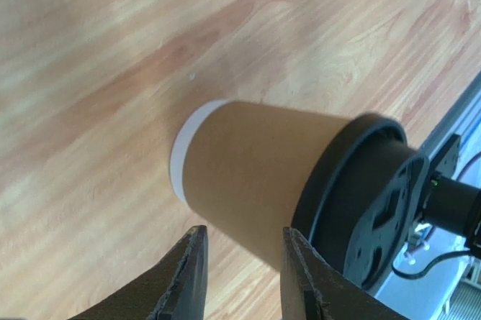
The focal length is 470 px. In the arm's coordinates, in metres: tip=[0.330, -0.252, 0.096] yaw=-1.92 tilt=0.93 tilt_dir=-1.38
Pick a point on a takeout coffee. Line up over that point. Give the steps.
Takeout coffee: pixel (261, 177)
Spot straight below the gripper: (91, 165)
Gap right in the picture ≈ 0.049 m
Gap up in the picture ≈ -0.007 m
Picture right, in the arm's axes = (cos(yaw), sin(yaw)) = (cos(-1.92), sin(-1.92)) = (-0.342, -0.940)
Picture up, in the arm's axes = (-sin(yaw), cos(yaw)) = (0.940, -0.342)
Move = gap right * picture right + gap up * picture up = 0.049 * (-0.342, -0.940) + (-0.007) * (0.940, -0.342) = (-0.023, -0.044) m
New position = tip + move = (0.330, -0.252) + (-0.023, -0.044) = (0.307, -0.296) m
Distance to move = sqrt((-0.023)^2 + (-0.044)^2) = 0.050 m
Lined up before moving (within 0.02 m)? 0.050 >= 0.02, so no
